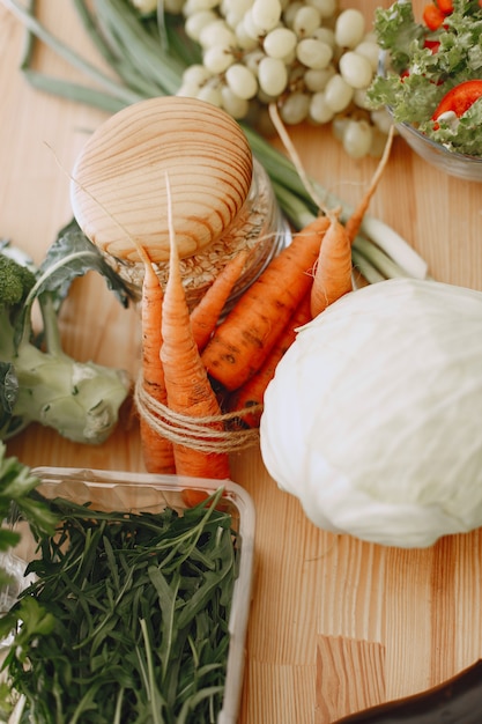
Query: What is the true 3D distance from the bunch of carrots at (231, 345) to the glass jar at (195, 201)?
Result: It's about 8.4 cm.
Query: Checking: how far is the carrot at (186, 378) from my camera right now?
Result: Somewhere near 59.8 cm.
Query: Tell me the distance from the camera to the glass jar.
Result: It's 57.5 cm away.
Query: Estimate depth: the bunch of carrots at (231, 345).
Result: Roughly 62.1 cm from the viewpoint.
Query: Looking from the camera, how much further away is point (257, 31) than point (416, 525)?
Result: Around 11.8 cm, I think.
